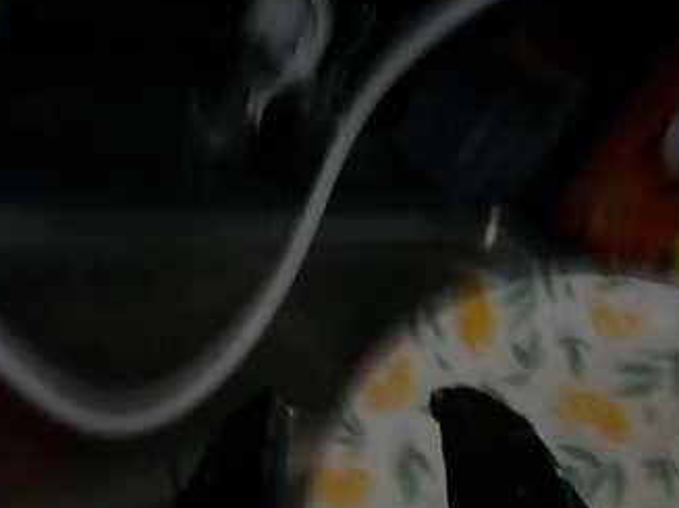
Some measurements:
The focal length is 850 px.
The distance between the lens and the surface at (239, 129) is forty-nine centimetres.
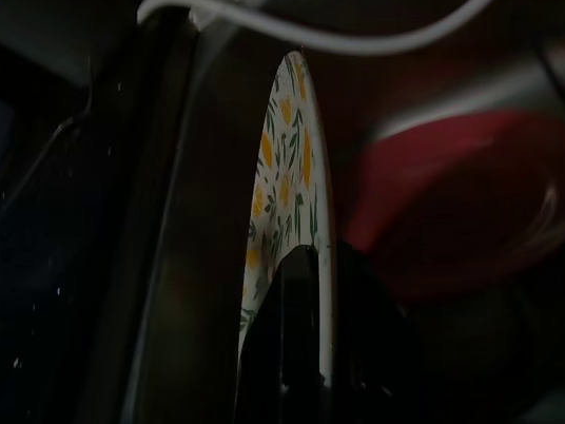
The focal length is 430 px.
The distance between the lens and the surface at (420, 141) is thirty-six centimetres.
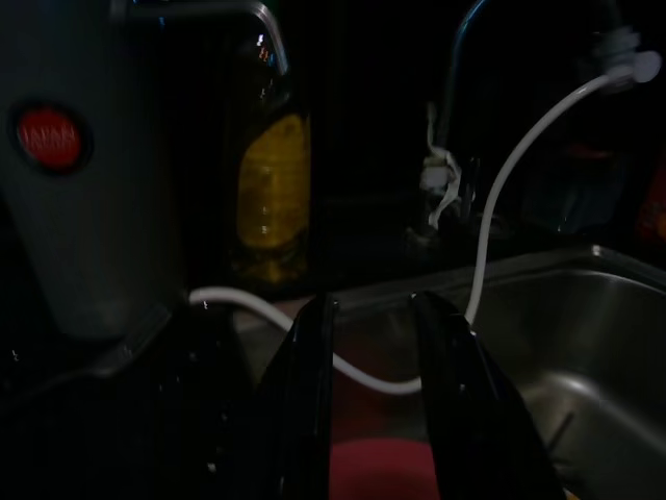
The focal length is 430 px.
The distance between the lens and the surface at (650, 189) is fifty-five centimetres.
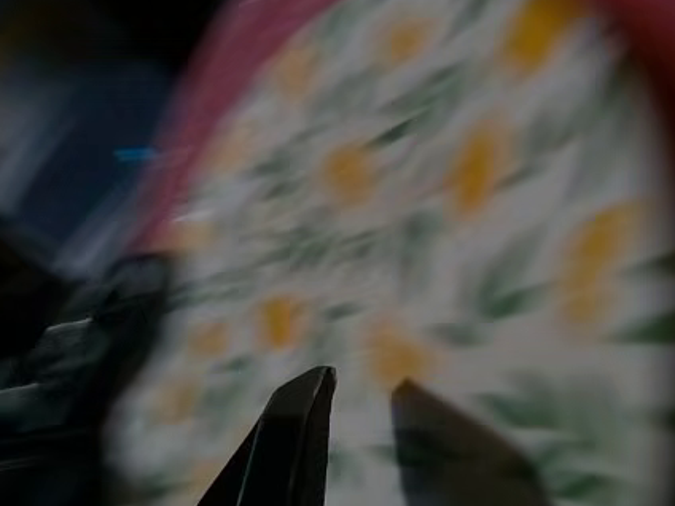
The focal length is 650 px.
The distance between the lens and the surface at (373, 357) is thirteen centimetres.
